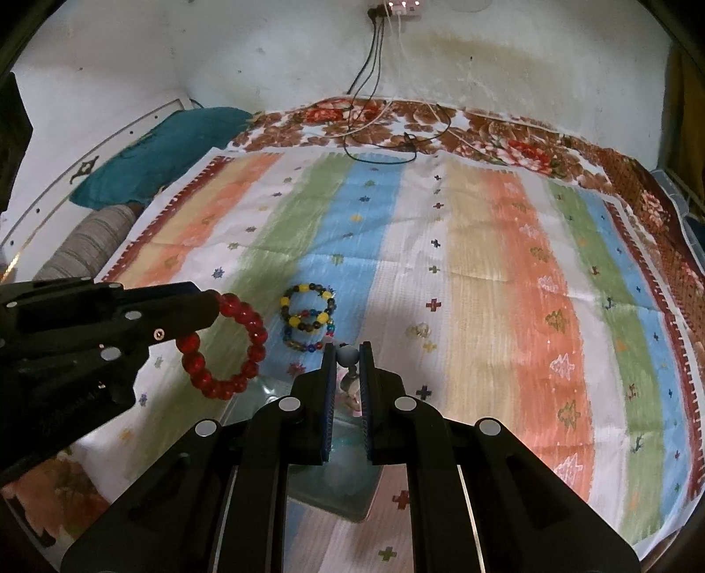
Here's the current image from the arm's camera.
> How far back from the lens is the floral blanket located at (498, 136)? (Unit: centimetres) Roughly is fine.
64 centimetres.
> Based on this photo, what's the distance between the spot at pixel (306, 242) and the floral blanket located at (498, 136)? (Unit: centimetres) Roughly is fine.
68 centimetres.
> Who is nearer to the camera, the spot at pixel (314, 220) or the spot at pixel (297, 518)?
The spot at pixel (297, 518).
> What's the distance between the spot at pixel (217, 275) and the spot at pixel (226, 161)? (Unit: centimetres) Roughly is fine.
53 centimetres.
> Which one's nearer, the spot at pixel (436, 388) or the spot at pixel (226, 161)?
The spot at pixel (436, 388).
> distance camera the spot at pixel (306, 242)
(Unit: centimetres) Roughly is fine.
43 centimetres.
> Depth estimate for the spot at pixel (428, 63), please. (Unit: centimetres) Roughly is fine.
64 centimetres.
